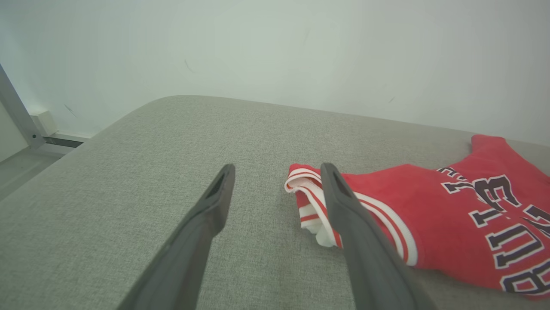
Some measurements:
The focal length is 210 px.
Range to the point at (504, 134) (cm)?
around 58.7 cm
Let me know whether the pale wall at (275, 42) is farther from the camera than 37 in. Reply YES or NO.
NO
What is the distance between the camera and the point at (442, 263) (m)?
around 0.156 m
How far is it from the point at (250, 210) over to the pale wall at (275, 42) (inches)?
around 18.9 in
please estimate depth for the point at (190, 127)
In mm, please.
around 329 mm
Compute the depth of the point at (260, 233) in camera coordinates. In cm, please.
around 19.1 cm
